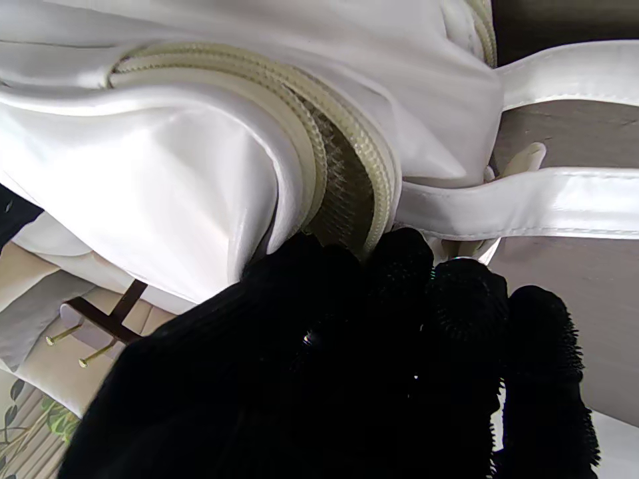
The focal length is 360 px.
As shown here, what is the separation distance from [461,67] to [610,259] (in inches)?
5.20

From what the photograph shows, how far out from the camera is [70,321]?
1.150ft

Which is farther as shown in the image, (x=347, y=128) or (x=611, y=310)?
(x=611, y=310)

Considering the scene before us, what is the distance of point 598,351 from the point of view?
26.6cm

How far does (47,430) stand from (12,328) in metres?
0.193

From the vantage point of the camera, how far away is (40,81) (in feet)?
0.386

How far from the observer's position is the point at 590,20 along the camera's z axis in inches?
4.04

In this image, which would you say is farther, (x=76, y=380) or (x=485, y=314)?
(x=76, y=380)

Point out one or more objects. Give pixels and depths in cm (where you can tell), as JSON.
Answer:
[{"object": "white strap", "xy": [584, 203]}, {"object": "cream zipper", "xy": [372, 158], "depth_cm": 10.5}]

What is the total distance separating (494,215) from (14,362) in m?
0.791

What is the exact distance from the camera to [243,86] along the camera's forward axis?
0.328 feet

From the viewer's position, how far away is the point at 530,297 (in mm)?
112

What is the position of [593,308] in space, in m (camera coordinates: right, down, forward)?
(0.174, 0.044, 0.220)

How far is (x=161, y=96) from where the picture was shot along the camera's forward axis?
0.334 feet

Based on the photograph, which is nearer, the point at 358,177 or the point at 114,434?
the point at 114,434

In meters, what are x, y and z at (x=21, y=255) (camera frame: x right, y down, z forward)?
(-0.643, 0.034, 0.807)

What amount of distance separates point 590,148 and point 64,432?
2.379 feet

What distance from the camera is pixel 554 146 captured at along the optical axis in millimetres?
145
